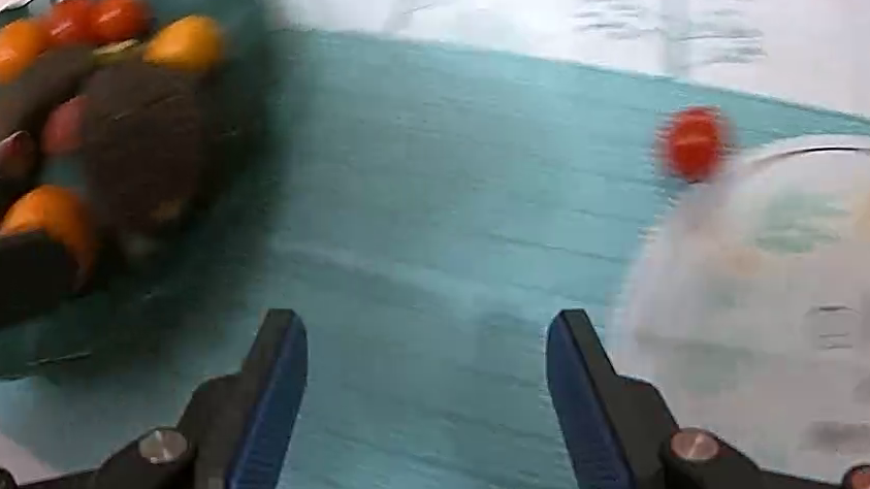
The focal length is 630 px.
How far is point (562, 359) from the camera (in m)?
0.111
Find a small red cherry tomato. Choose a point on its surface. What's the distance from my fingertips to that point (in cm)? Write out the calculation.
Where the fingertips would meet: at (431, 334), depth ≈ 12.9 cm
Small red cherry tomato: at (695, 136), depth ≈ 21.1 cm
Forward = object depth − fingertip depth = 21.1 − 12.9 = 8.2 cm
Right of the fingertips ≈ 9.5 cm
Down from the fingertips ≈ -4.5 cm
Straight-line distance = √(forward² + right² + down²) = √(8.2² + 9.5² + (-4.5)²) = 13.3 cm
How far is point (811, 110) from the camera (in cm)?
23.3
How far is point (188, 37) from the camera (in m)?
0.261
